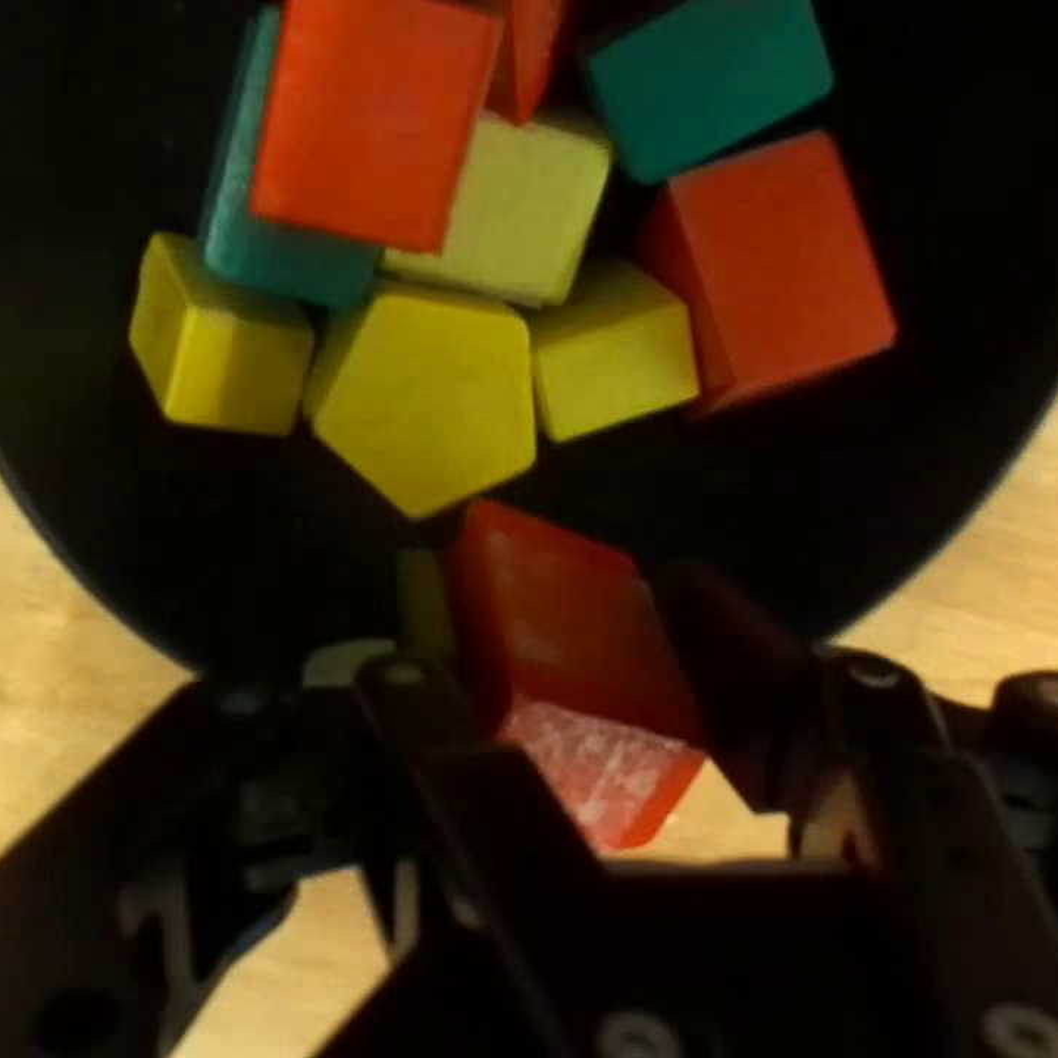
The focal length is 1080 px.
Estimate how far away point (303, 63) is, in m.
0.140
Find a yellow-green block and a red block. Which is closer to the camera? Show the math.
Yellow-green block: pixel (522, 206), depth ≈ 17.2 cm
Red block: pixel (579, 631), depth ≈ 14.9 cm
Compare the depths: 14.9 < 17.2
Answer: red block
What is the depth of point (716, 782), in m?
0.283
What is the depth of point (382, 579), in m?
0.204
